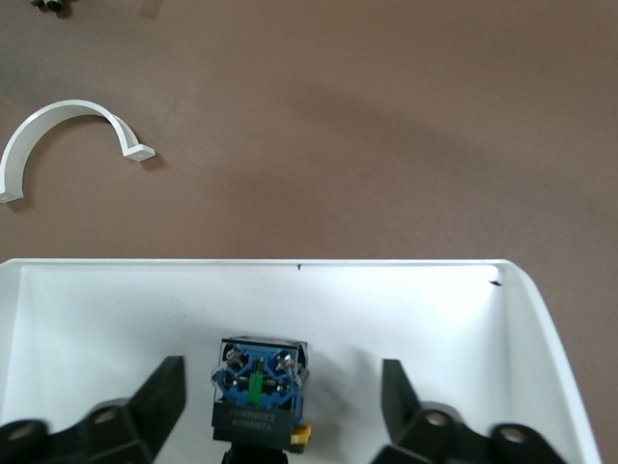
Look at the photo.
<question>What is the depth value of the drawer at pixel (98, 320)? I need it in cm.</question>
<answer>20.1 cm</answer>
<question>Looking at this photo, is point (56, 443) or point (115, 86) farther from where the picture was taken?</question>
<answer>point (115, 86)</answer>
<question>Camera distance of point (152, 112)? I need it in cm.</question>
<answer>44.3 cm</answer>
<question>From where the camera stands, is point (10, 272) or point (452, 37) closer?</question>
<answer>point (10, 272)</answer>
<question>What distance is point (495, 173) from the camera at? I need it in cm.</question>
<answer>38.3 cm</answer>
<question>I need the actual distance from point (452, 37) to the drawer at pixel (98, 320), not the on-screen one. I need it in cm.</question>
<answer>43.2 cm</answer>
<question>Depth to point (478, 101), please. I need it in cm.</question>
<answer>39.6 cm</answer>
